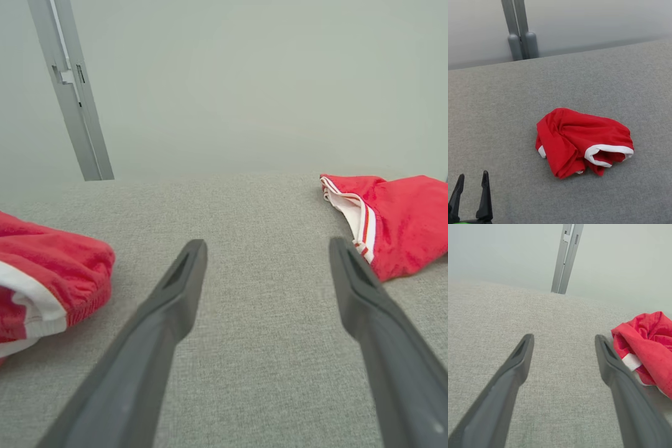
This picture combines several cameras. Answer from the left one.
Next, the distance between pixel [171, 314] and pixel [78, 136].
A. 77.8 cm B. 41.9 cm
A
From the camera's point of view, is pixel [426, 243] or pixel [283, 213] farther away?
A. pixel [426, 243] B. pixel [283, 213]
B
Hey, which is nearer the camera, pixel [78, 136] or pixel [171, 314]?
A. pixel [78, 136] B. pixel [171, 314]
B
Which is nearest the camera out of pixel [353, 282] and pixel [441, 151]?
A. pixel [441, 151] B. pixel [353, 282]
B
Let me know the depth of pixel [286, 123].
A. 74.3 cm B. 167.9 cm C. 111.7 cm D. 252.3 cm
A
